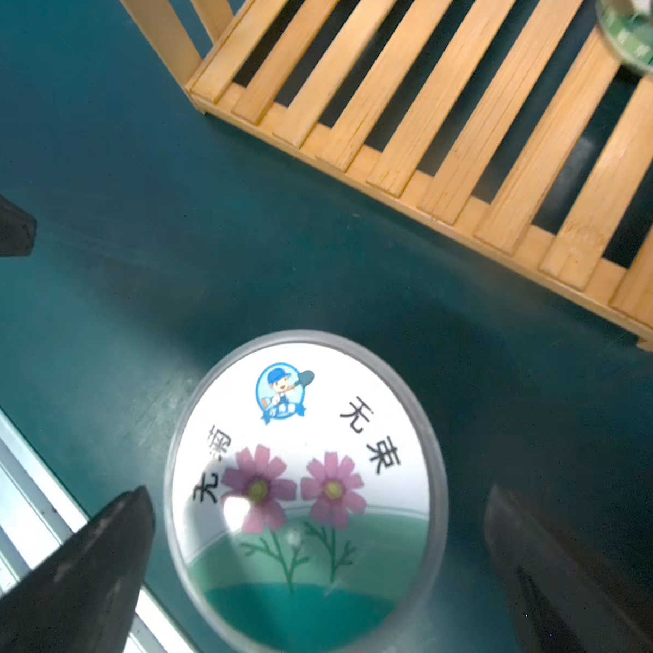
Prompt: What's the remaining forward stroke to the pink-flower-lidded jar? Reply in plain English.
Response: 0.3 inches from the fingertips.

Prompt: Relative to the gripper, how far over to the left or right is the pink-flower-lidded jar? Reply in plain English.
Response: 0.1 inches left, roughly.

